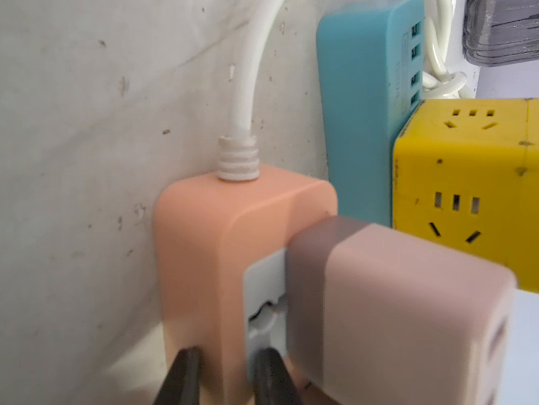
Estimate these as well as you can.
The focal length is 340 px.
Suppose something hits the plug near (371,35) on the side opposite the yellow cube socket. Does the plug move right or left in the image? right
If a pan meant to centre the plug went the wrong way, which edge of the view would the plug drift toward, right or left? right
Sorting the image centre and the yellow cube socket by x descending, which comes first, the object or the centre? the object
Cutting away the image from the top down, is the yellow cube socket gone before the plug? no
